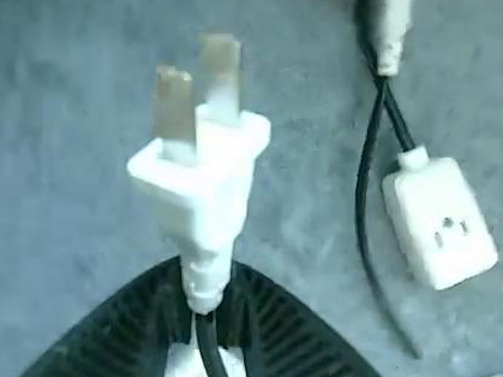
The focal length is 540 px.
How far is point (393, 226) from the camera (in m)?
0.229
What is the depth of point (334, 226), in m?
0.229
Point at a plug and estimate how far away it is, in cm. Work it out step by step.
Pixel: (444, 239)
Edges: (408, 151), (462, 280)
Size in the image = sqrt((462 - 408)**2 + (280 - 151)**2) = 140 px
Real size ~ 5.6 cm
Distance = focal length * real size / size in the image = 540 * 5.6 / 140 = 21.6 cm
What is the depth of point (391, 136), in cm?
22.7
